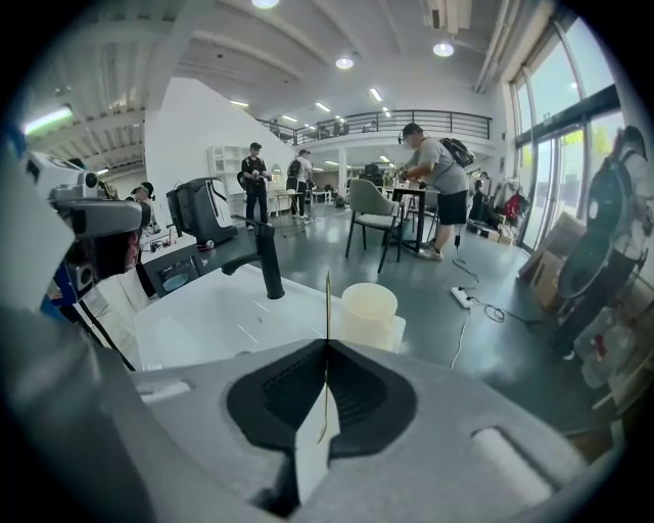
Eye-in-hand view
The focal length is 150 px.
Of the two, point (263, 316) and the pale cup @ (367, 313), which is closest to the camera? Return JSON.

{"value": "pale cup @ (367, 313)"}

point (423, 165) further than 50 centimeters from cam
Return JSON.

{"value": true}

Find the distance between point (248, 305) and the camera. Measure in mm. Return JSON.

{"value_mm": 338}

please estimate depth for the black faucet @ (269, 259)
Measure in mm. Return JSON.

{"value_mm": 311}

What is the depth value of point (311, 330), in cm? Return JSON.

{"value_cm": 27.7}

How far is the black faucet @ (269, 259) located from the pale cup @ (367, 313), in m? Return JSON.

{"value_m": 0.223}

